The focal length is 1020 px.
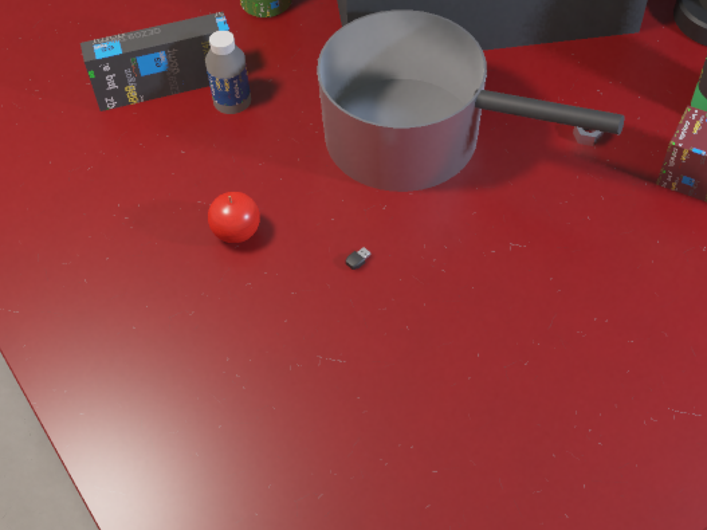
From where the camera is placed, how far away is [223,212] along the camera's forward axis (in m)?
1.167

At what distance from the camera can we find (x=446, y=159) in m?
1.217

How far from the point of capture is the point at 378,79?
135.0 centimetres

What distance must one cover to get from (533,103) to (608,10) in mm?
294

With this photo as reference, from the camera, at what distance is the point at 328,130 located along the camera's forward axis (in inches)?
48.88

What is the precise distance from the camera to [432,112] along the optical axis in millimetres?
1316

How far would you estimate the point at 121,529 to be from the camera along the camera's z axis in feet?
3.298

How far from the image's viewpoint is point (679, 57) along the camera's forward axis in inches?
53.85

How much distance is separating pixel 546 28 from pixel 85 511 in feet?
4.022

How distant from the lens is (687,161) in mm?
1188

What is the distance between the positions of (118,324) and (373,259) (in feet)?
0.977

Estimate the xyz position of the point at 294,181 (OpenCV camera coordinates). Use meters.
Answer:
(-0.073, -0.102, 1.260)

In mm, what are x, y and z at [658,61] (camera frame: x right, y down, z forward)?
(407, -272, 1365)

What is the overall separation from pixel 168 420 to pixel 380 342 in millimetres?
241

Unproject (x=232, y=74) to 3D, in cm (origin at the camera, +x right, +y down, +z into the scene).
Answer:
(-15.1, -23.8, 127.7)

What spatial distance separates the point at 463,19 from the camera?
133.7 cm

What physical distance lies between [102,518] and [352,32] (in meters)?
0.643
